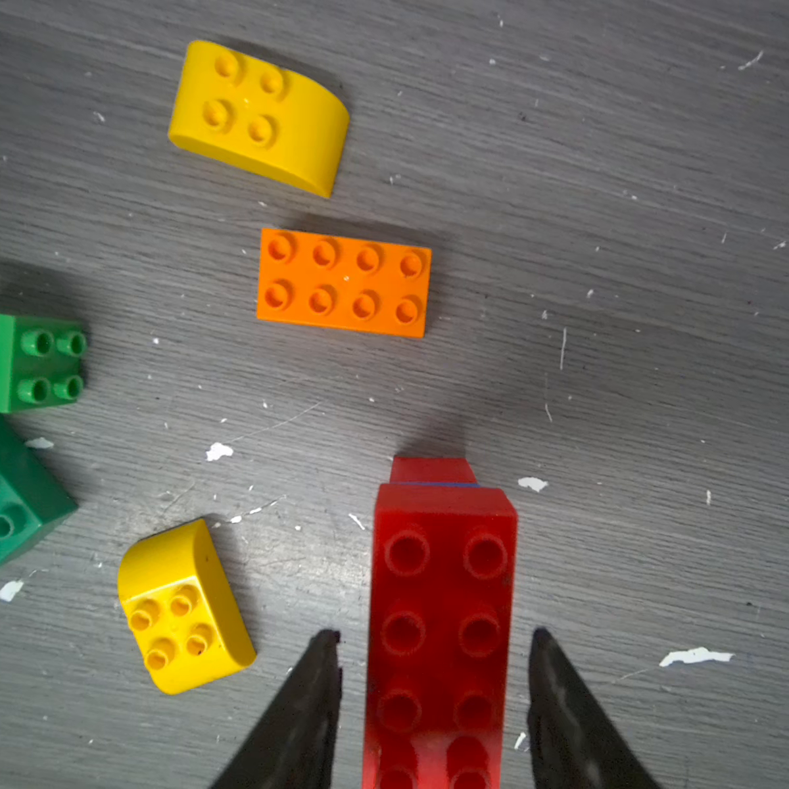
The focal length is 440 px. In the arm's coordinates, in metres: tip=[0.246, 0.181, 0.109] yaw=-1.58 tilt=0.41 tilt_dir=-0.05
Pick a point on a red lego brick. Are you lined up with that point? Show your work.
Red lego brick: pixel (444, 532)
Spot straight below the gripper: (444, 650)
Error right in the image ≈ -0.001 m
Error up in the image ≈ 0.026 m
Image right, in the arm's axes = (cos(yaw), sin(yaw)) = (cos(-1.58), sin(-1.58)) = (-0.009, -1.000)
Image up, in the arm's axes = (-sin(yaw), cos(yaw)) = (1.000, -0.009)
Move = error right × image right + error up × image up = -0.001 × (-0.009, -1.000) + 0.026 × (1.000, -0.009) = (0.026, 0.001) m
New position = tip + move = (0.246, 0.181) + (0.026, 0.001) = (0.272, 0.182) m
Length of the move = √(0.026² + 0.001²) = 0.026 m
Lined up (within 0.02 m)? 0.026 ≥ 0.02, so no
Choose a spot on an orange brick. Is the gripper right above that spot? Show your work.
Orange brick: pixel (339, 283)
Spot straight below the gripper: (444, 650)
Error right in the image ≈ -0.039 m
Error up in the image ≈ 0.086 m
Image right, in the arm's axes = (cos(yaw), sin(yaw)) = (cos(-1.58), sin(-1.58)) = (-0.009, -1.000)
Image up, in the arm's axes = (-sin(yaw), cos(yaw)) = (1.000, -0.009)
Move = error right × image right + error up × image up = -0.039 × (-0.009, -1.000) + 0.086 × (1.000, -0.009) = (0.086, 0.038) m
New position = tip + move = (0.246, 0.181) + (0.086, 0.038) = (0.332, 0.219) m
Length of the move = √(0.086² + 0.038²) = 0.094 m
Lined up (within 0.02 m)? 0.094 ≥ 0.02, so no
